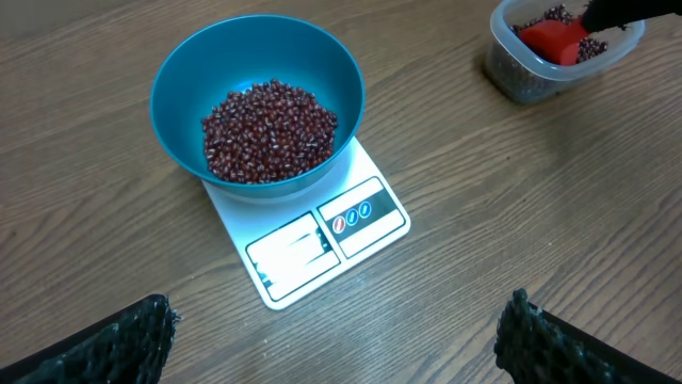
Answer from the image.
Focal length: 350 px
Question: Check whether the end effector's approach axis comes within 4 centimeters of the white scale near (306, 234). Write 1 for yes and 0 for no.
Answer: 0

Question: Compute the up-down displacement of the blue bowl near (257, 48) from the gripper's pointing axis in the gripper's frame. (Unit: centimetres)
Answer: Nudge it 5.1 centimeters up.

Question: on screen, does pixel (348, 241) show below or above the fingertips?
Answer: Pixel (348, 241) appears above the fingertips in the shot.

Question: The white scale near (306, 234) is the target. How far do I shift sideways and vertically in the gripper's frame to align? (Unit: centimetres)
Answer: You'd move 3.2 centimeters left and 10.0 centimeters down.

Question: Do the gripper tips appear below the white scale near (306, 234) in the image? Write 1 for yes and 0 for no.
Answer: 1.

